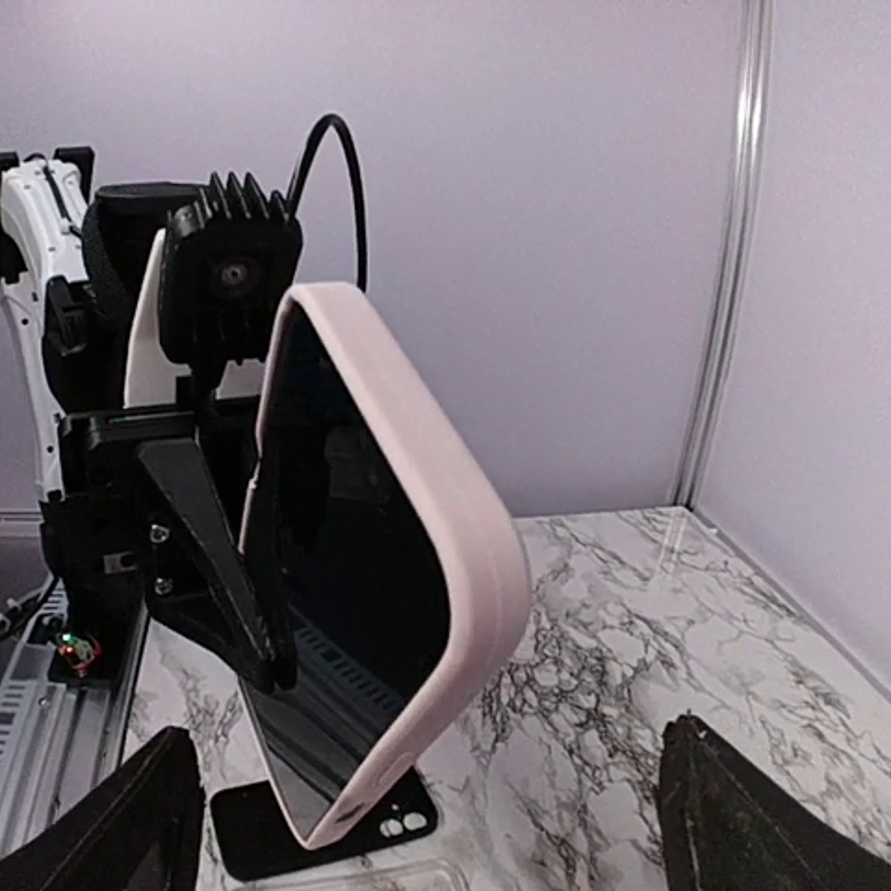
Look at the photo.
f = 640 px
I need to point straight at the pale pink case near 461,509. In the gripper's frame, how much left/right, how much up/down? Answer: The sideways and vertical offset from the gripper's axis to the pale pink case near 461,509 is 0.2 inches to the right and 1.5 inches up.
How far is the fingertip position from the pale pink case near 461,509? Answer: 1.7 inches.
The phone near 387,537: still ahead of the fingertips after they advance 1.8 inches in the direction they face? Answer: no
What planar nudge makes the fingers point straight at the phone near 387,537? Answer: The move is 0.3 inches to the left and 1.1 inches up.
